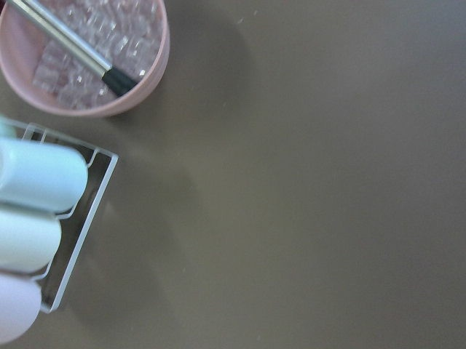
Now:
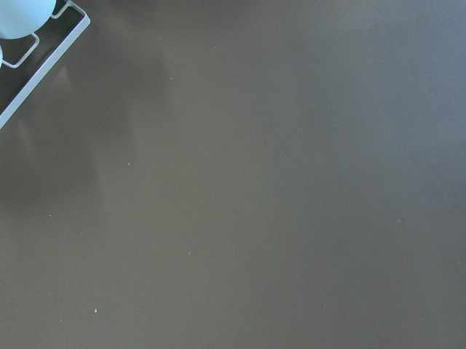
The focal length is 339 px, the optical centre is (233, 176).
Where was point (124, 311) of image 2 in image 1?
[234, 339]
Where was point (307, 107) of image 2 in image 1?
[367, 108]
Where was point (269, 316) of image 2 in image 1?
[372, 325]
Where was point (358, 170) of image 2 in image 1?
[437, 160]
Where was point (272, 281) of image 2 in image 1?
[367, 290]
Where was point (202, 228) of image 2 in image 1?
[286, 252]
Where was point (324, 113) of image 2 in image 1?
[386, 109]
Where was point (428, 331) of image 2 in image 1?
out of view
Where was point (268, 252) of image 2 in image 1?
[357, 263]
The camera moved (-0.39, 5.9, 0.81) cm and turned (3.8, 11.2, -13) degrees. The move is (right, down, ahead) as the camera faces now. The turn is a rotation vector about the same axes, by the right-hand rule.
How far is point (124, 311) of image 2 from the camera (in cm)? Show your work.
Match in image 1: (234, 339)
Lens distortion: small
Corrected for the turn = (234, 339) rotated by (-3.8, -11.2, 13) degrees = (124, 361)
Disparity in y = 361 - 311 = 50 px
Pixels from centre = 361 - 176 = 185 px
Depth = (focal length · move down - pixels from centre · move ahead) / disparity = (339 · 5.9 - 185 · 0.81) / 50 = (2000.1 - 149.85) / 50 = 1850.25 / 50 = 37.0 cm
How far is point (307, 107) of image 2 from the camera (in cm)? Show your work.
Match in image 1: (367, 108)
Lens distortion: small
Corrected for the turn = (367, 108) rotated by (-3.8, -11.2, 13) degrees = (303, 157)
Disparity in y = 157 - 107 = 50 px
Pixels from centre = 157 - 176 = -19 px
Depth = (focal length · move down - pixels from centre · move ahead) / disparity = (339 · 5.9 - (-19) · 0.81) / 50 = (2000.1 - (-15.39)) / 50 = 2015.49 / 50 = 40.3 cm
